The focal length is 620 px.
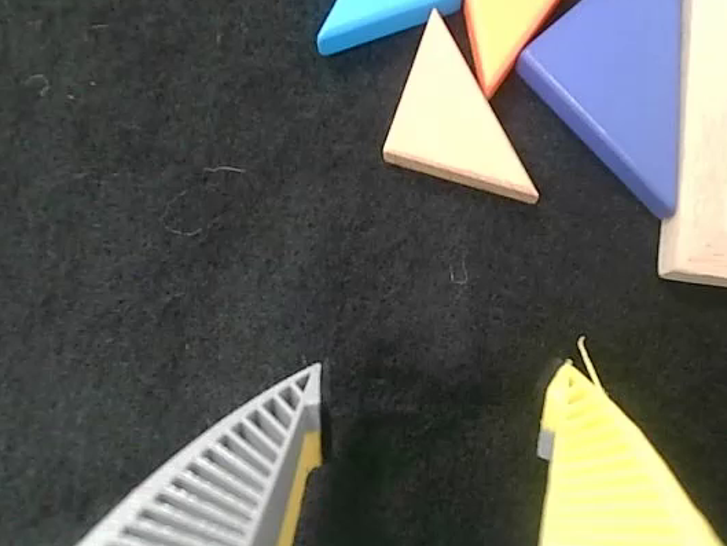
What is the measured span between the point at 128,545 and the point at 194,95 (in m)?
0.102

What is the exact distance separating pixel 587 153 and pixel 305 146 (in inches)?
2.50

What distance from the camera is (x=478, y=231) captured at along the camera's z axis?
0.461 ft

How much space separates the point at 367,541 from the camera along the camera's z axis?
133mm

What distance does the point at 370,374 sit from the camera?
13.7 cm

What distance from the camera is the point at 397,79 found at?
14.6 centimetres

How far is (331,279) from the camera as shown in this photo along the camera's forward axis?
140mm

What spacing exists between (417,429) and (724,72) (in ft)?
0.330

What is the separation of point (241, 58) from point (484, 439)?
103 millimetres

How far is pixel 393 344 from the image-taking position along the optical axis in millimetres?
138

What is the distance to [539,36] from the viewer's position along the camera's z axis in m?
0.138

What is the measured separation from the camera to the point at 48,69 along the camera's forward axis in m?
0.149

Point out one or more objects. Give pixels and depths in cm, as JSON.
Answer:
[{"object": "tan triangle", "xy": [454, 121], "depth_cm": 13.6}]

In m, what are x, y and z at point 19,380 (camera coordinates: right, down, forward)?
(-0.077, 0.024, 0.139)

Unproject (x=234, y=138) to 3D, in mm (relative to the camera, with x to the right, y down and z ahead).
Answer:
(-30, -31, 145)
